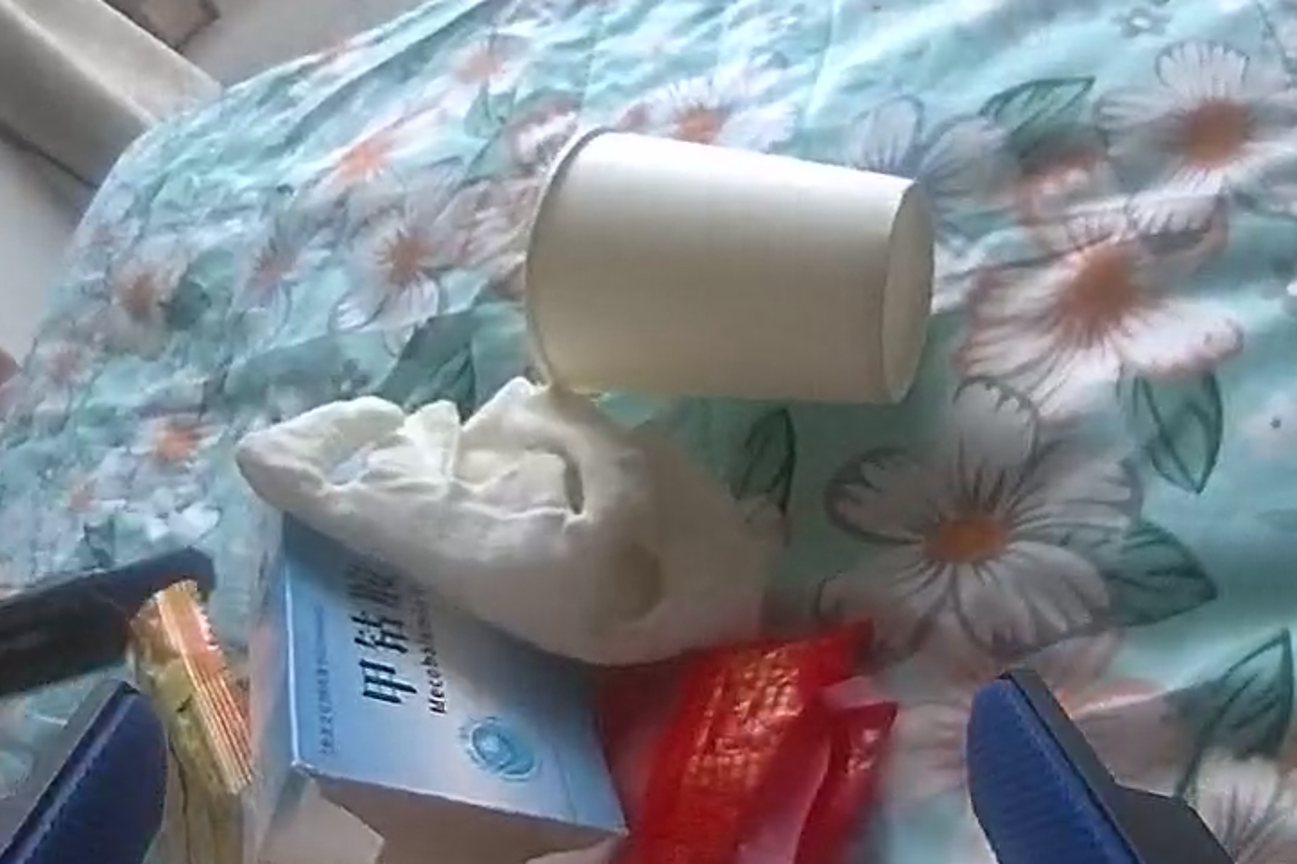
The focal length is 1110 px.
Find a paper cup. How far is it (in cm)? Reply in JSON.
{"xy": [685, 273], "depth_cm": 25.8}
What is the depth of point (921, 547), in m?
0.256
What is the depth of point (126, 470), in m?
0.462
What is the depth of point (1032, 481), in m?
0.245
